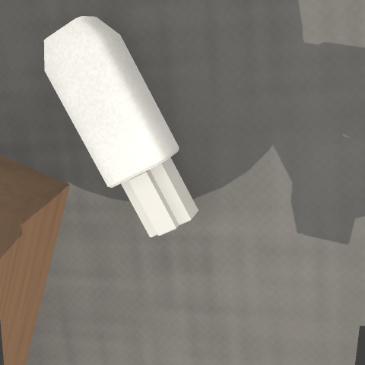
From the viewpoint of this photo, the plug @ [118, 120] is 11 centimeters away.
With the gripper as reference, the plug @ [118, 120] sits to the left.
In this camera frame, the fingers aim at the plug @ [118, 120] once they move up.
